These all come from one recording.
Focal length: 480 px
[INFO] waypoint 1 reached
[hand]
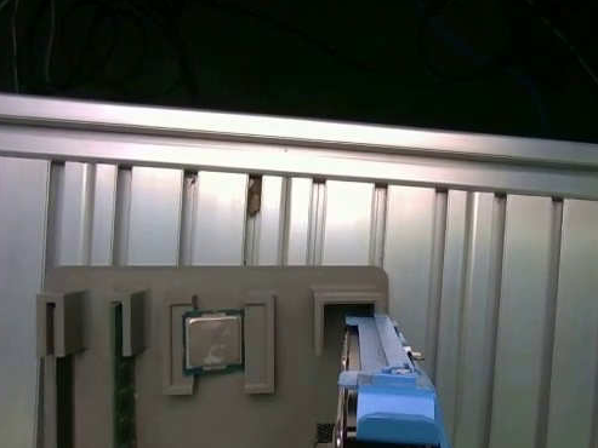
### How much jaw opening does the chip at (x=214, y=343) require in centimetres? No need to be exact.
3

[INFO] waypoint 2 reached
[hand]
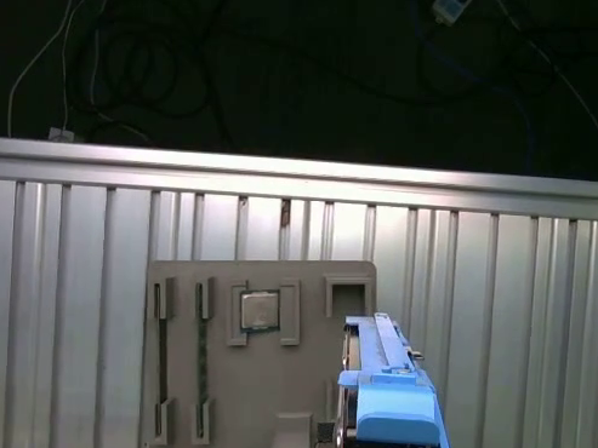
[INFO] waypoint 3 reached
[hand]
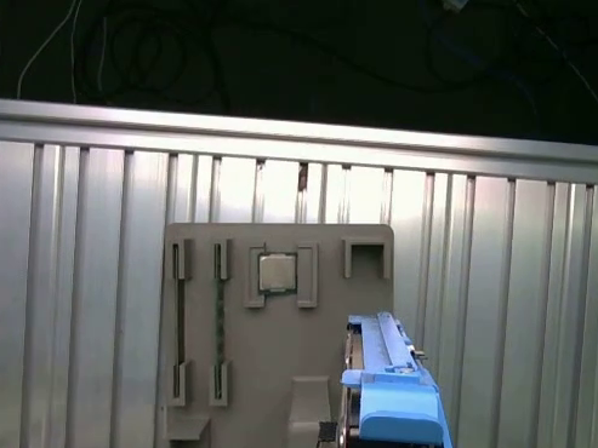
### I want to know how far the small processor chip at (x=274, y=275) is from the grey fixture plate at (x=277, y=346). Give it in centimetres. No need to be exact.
7

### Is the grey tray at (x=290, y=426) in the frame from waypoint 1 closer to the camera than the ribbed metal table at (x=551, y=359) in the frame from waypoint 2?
Yep

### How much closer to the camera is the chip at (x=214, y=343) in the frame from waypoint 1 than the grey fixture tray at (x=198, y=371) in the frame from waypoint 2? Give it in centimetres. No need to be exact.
14

